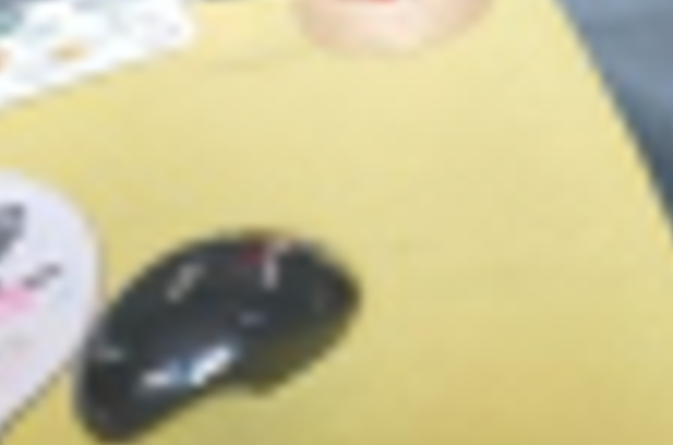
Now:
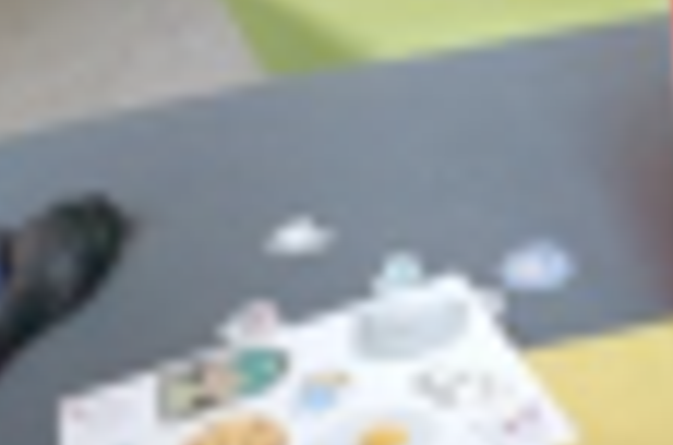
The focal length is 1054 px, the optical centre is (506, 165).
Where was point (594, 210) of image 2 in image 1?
out of view
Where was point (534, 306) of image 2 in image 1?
out of view
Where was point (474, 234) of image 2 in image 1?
out of view
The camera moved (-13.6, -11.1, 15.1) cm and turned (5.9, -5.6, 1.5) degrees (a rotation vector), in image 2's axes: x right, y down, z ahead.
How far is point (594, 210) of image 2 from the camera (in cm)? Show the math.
In image 1: out of view, so can't triangulate
Estimated depth ≈ 63.7 cm
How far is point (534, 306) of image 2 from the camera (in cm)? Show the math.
In image 1: out of view, so can't triangulate
Estimated depth ≈ 55.9 cm
